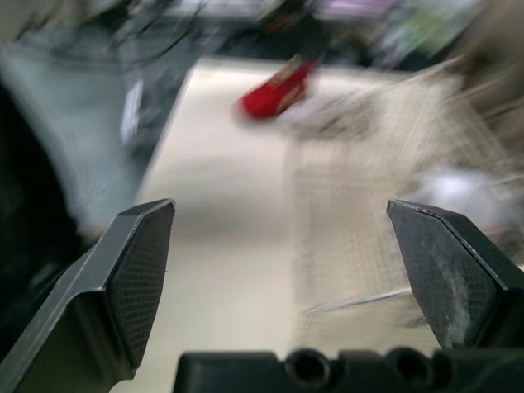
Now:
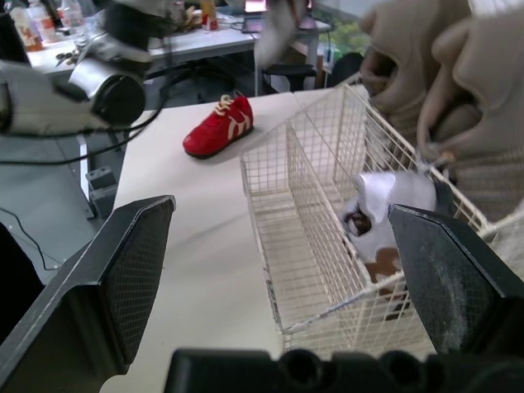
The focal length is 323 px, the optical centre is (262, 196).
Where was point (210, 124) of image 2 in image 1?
[271, 91]
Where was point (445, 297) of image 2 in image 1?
on the gripper
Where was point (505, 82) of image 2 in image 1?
out of view
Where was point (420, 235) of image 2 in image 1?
on the gripper
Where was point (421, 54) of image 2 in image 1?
out of view
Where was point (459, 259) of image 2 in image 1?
on the gripper
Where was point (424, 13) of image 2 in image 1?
out of view
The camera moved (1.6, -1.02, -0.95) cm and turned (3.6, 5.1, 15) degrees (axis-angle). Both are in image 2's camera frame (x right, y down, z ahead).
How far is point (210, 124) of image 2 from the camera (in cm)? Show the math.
Same point in image 1: (271, 91)
Lens distortion: small
With the camera's turn undone = (271, 91) rotated by (-3.6, -5.1, -15) degrees = (218, 117)
Disparity in x = 218 − 210 = 8 px, too small to triangulate
Depth by eye ≈ 59.1 cm
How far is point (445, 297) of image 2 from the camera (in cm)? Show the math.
Same point in image 1: it moves with the camera, so can't triangulate
Depth by eye ≈ 7.1 cm
